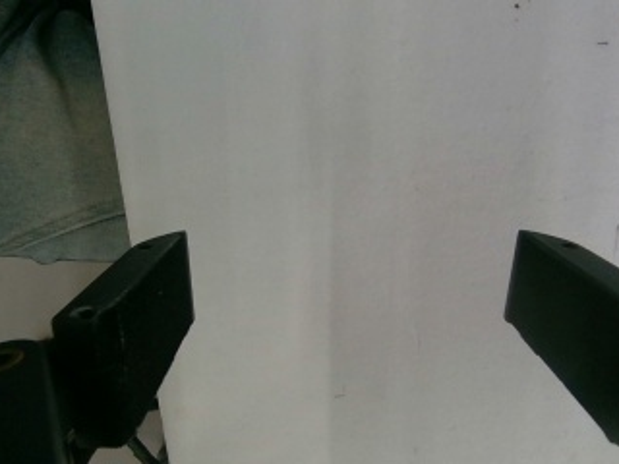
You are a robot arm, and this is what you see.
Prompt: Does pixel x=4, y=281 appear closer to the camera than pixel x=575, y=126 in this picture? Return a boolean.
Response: false

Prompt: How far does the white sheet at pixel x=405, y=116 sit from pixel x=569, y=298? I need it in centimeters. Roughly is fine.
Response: 13

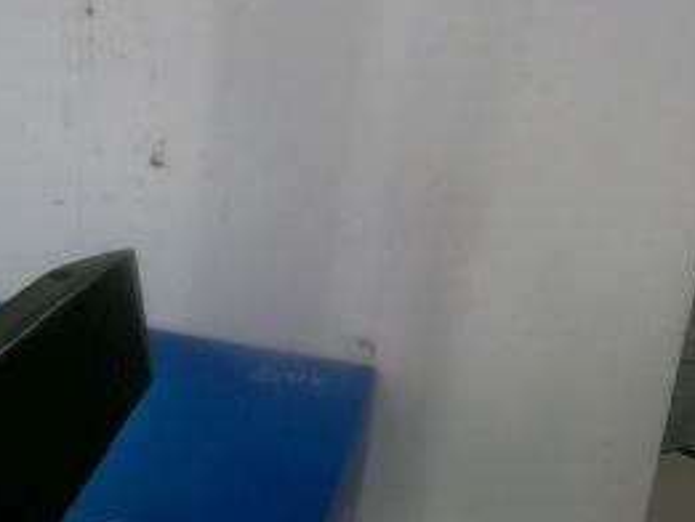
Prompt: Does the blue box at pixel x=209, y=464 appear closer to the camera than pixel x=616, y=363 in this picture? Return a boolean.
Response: true

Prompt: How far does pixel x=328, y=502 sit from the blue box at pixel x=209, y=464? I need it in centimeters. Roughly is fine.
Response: 4

